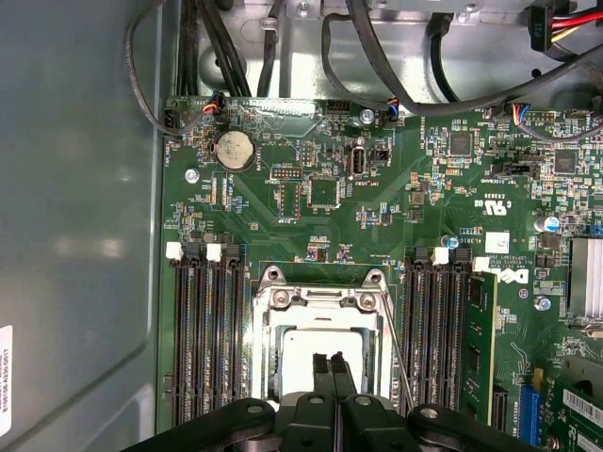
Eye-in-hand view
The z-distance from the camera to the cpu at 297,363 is 8 inches.
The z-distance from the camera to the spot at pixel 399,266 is 8 inches.
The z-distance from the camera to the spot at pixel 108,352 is 6 inches.
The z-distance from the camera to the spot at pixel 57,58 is 5 inches.
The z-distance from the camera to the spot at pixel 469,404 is 8 inches.
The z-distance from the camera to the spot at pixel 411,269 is 8 inches.
